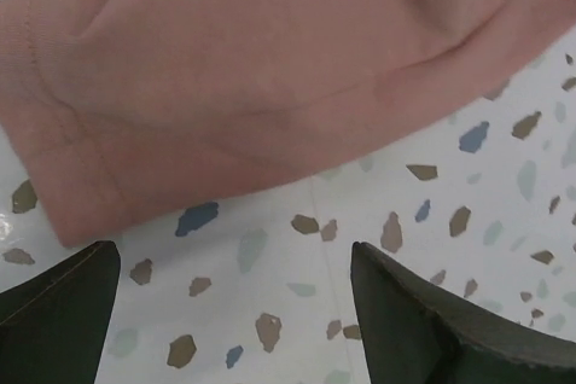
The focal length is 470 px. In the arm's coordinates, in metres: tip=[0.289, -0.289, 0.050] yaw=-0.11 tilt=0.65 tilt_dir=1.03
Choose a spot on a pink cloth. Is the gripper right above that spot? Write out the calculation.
Pink cloth: at (273, 28)
Going straight down, the gripper lands at: (205, 211)
Error right in the picture ≈ 0.014 m
Error up in the picture ≈ 0.067 m
Picture right, in the arm's axes = (cos(yaw), sin(yaw)) = (cos(-0.11), sin(-0.11)) = (0.994, -0.110)
Picture up, in the arm's axes = (-sin(yaw), cos(yaw)) = (0.110, 0.994)
Move = error right * picture right + error up * picture up = 0.014 * (0.994, -0.110) + 0.067 * (0.110, 0.994) = (0.021, 0.065) m
Target = tip + move = (0.289, -0.289) + (0.021, 0.065) = (0.310, -0.224) m
Length of the move = sqrt(0.021^2 + 0.065^2) = 0.068 m
Lined up (within 0.02 m)? 0.068 >= 0.02, so no
